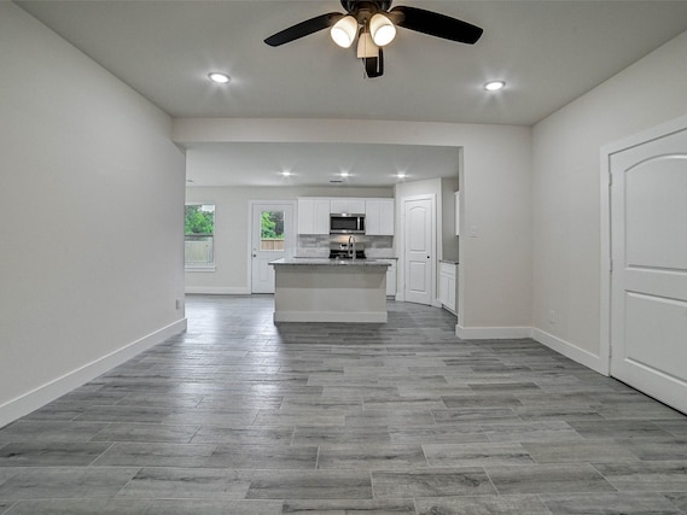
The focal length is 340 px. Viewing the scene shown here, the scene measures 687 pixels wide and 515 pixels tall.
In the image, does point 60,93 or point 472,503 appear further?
point 60,93

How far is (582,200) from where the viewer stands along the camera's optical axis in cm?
318

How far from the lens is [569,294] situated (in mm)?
3381

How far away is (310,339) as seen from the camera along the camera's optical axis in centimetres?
407

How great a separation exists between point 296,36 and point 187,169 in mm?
4740

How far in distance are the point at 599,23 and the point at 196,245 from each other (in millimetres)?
7922

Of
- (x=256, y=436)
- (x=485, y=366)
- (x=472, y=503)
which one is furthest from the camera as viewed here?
(x=485, y=366)

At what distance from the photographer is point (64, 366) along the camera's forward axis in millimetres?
2616

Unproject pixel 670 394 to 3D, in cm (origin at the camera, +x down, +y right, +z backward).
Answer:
(97, 231, -230)

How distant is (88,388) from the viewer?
8.84ft

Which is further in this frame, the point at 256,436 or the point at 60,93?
the point at 60,93

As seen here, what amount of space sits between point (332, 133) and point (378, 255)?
13.3ft

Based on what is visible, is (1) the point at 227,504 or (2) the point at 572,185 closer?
(1) the point at 227,504

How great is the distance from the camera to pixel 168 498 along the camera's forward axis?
152cm

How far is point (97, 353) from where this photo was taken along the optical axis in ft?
9.70

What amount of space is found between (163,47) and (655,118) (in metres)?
3.71

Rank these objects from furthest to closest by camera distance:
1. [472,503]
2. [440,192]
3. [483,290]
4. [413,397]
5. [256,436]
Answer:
[440,192] > [483,290] > [413,397] > [256,436] > [472,503]

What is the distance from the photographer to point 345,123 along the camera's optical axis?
395 cm

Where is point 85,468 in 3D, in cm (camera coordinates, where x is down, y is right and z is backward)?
(105, -128, -174)

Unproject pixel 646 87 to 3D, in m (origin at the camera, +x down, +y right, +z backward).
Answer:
(-1.30, 2.32, -2.49)

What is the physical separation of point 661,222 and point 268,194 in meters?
6.96

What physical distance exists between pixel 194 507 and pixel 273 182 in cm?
641

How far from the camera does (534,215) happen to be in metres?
3.96
